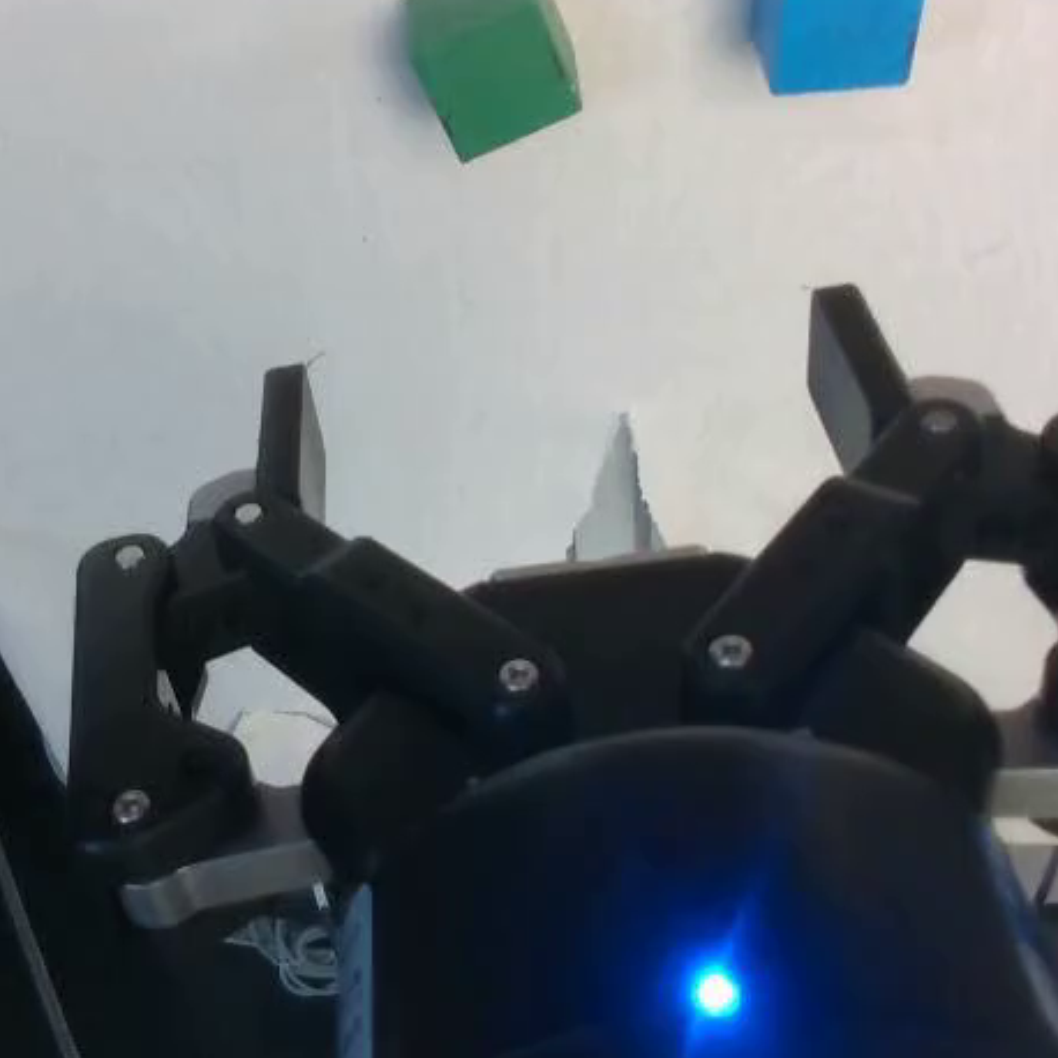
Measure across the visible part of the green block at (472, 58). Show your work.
Real size ≈ 5.3 cm
Opposite edges: (422, 80), (560, 21)
Apparent size = √((560 - 422)² + (80 - 21)²) = 150 px
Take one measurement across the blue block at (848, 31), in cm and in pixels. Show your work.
Real size ≈ 5.9 cm
Opposite edges: (751, 31), (918, 31)
Apparent size = 918 - 751 = 167 px
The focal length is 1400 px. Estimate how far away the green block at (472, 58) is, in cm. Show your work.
Depth = focal length × real size / apparent size = 1400 × 5.3 / 150 = 49.5 cm
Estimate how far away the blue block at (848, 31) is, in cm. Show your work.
Depth = focal length × real size / apparent size = 1400 × 5.9 / 167 = 49.5 cm
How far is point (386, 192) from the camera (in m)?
0.603
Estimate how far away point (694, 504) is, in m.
0.736
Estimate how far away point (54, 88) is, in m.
0.573
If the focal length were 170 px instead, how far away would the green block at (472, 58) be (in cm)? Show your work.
Depth = focal length × real size / apparent size = 170 × 5.3 / 150 = 6.0 cm
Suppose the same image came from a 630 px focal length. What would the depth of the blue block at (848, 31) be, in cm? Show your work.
Depth = focal length × real size / apparent size = 630 × 5.9 / 167 = 22.3 cm
